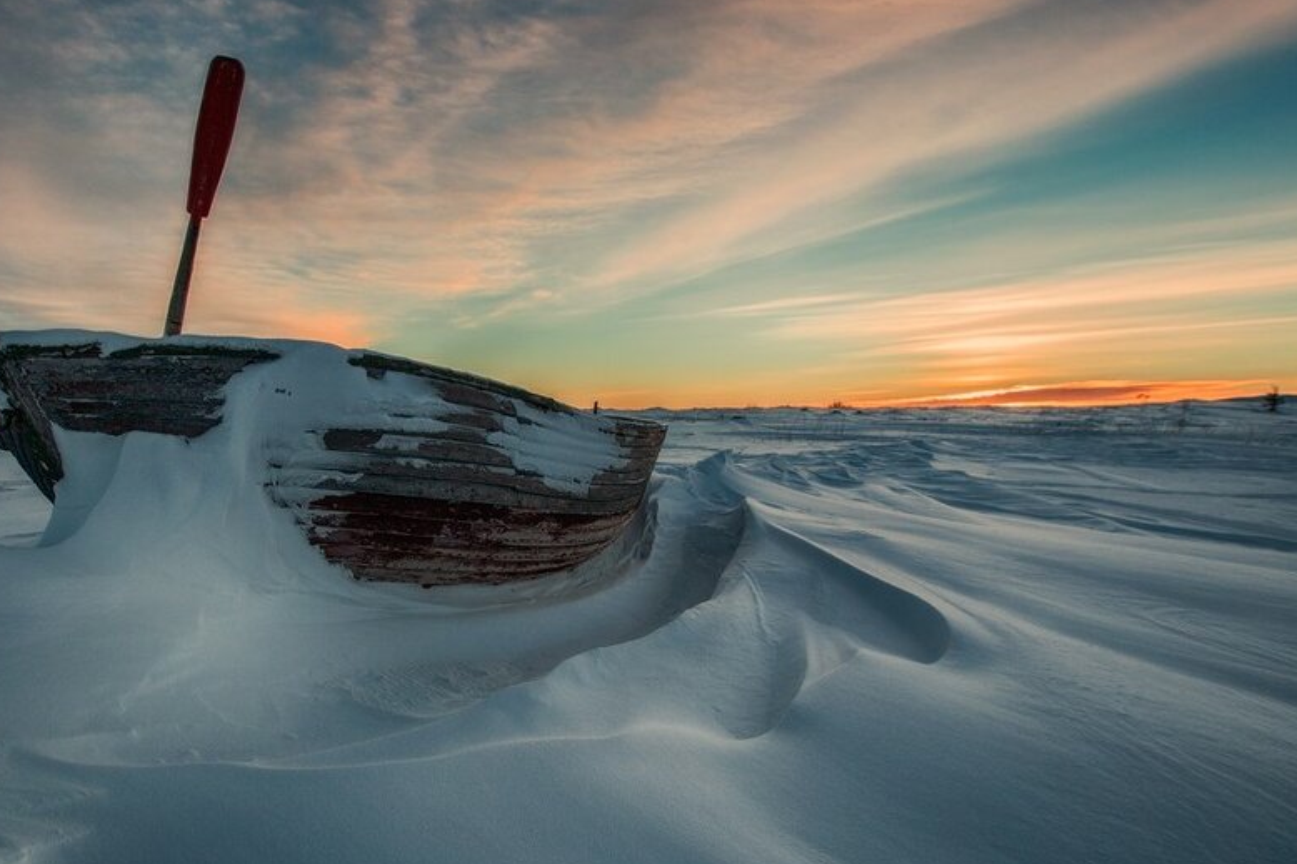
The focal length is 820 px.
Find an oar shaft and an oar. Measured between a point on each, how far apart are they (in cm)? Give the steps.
Oar shaft: pixel (182, 279), depth: about 328.2 cm
Oar: pixel (205, 167), depth: about 324.8 cm
Gap across the image: about 44.9 cm
Depth gap = 328.2 - 324.8 = 3.4 cm
Distance = sqrt(gap across the image^2 + depth gap^2) = sqrt(44.9^2 + 3.4^2) = 45.0 cm
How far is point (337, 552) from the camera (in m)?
2.386
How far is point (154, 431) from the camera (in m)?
2.254
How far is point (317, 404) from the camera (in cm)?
226.0
